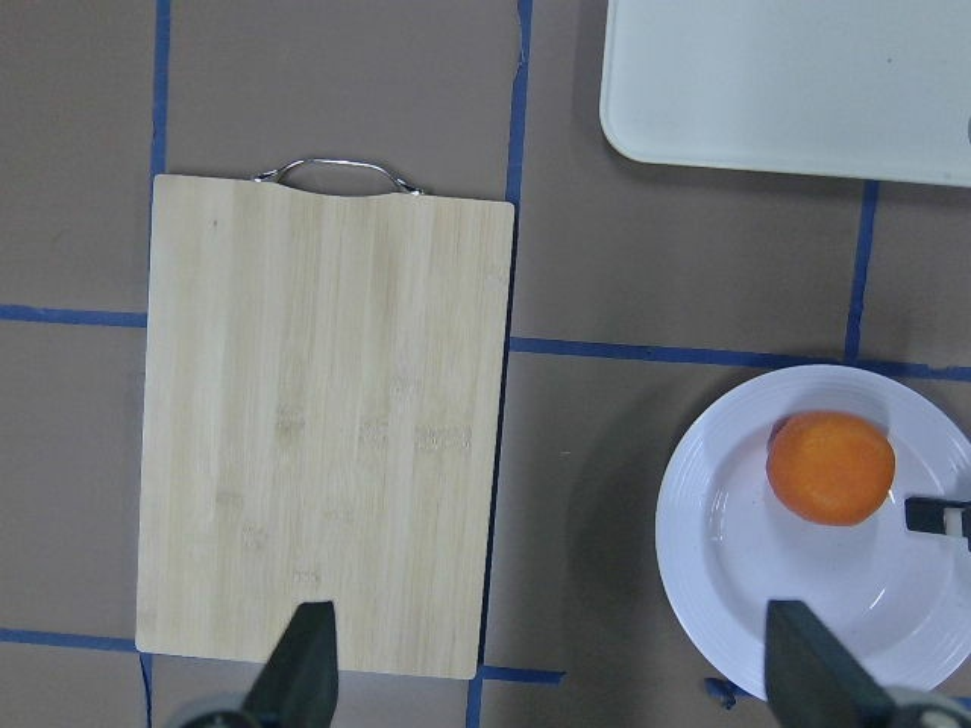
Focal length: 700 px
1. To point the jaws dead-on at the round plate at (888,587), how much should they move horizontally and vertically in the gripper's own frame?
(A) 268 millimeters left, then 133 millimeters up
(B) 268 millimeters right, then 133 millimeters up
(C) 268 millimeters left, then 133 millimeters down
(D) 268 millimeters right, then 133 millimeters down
D
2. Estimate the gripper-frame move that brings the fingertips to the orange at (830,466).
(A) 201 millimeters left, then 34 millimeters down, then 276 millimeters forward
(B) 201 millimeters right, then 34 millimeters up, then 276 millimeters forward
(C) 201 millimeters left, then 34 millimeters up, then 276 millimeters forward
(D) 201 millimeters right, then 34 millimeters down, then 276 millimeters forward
D
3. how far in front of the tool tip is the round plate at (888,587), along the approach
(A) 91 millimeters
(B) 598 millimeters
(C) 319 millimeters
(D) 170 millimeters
C
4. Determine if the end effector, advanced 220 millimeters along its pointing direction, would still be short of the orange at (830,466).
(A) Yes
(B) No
A
